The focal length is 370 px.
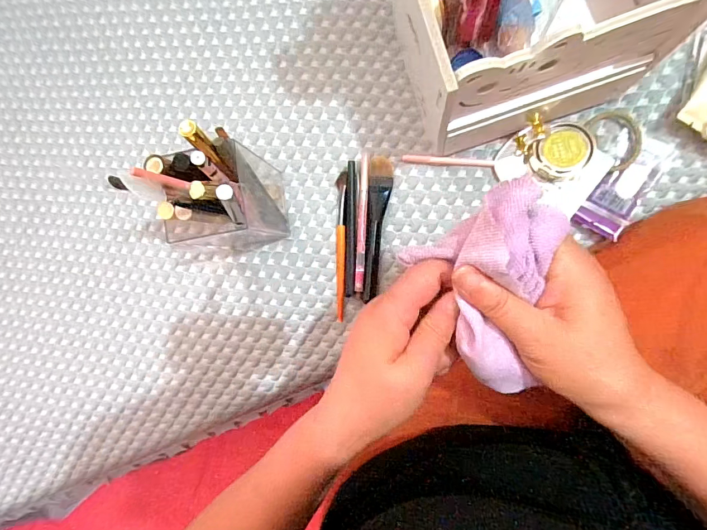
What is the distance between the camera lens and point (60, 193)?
1.473ft

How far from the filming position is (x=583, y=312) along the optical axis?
20.5 centimetres

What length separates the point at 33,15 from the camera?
0.460 metres

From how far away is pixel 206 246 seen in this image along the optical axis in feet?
1.352

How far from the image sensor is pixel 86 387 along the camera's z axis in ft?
1.421

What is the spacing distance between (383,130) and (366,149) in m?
0.026

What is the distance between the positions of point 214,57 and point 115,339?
13.27 inches

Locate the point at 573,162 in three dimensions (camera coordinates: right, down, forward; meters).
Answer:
(0.196, -0.091, 0.334)

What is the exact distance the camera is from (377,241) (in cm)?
37.6

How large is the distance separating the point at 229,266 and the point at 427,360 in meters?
0.259

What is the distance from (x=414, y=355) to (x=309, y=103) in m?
0.291

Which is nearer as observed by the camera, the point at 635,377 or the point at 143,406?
the point at 635,377

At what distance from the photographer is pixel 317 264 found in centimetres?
38.8

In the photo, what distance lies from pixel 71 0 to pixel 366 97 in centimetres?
38.1

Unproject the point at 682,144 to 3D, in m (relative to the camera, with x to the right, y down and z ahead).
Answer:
(0.294, -0.108, 0.334)

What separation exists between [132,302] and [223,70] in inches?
10.96

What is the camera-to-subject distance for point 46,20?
0.455 metres

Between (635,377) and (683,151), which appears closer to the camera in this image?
(635,377)

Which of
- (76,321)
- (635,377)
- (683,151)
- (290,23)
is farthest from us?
(76,321)

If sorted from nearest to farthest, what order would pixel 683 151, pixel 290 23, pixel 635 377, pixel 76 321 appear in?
pixel 635 377
pixel 683 151
pixel 290 23
pixel 76 321

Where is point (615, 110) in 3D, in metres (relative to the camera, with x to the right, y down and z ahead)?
(0.244, -0.145, 0.349)

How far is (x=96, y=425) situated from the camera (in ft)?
1.433

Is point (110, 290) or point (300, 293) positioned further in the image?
point (110, 290)
